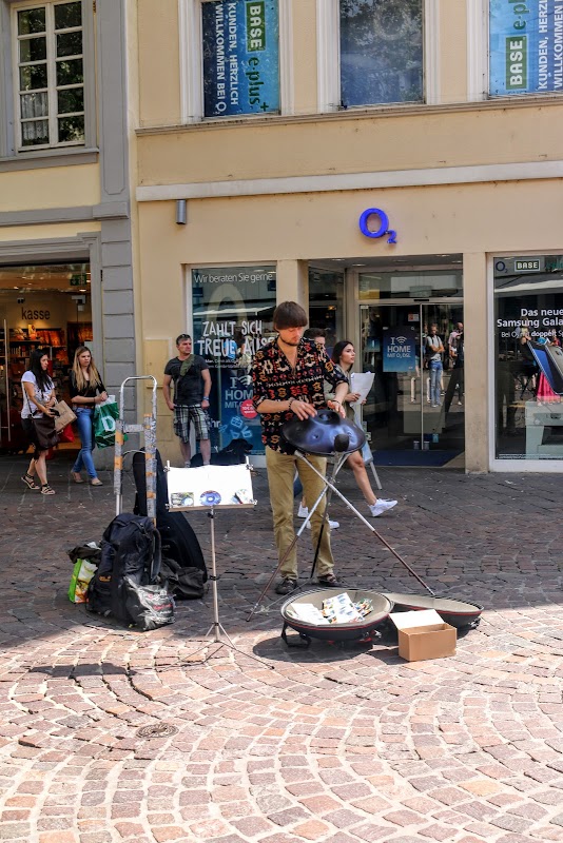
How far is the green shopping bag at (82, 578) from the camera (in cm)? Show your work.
Edges: (87, 560), (73, 603)
Real size ≈ 31.1 cm
Apparent size = √((87 - 73)² + (603 - 560)²) = 45 px
Focal length ≈ 1070 px
Distance = focal length · real size / apparent size = 1070 · 31.1 / 45 = 739.5 cm
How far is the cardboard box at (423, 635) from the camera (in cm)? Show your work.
Edges: (397, 635), (457, 635)
Real size ≈ 33.3 cm
Apparent size = 457 - 397 = 60 px
Distance = focal length · real size / apparent size = 1070 · 33.3 / 60 = 593.9 cm
